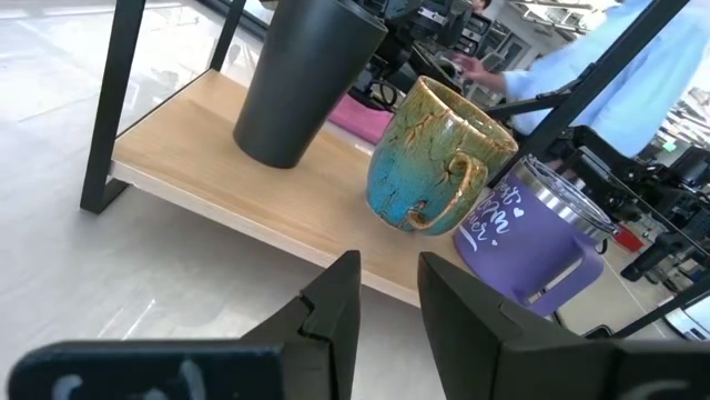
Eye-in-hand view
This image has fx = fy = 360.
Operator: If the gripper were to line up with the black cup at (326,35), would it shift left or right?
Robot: left
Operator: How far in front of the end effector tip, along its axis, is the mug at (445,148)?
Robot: 15.2 cm
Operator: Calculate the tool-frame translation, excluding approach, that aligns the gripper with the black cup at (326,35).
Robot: 3.0 cm to the left and 7.7 cm up
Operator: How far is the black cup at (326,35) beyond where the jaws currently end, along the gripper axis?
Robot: 14.5 cm
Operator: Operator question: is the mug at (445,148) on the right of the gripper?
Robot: yes
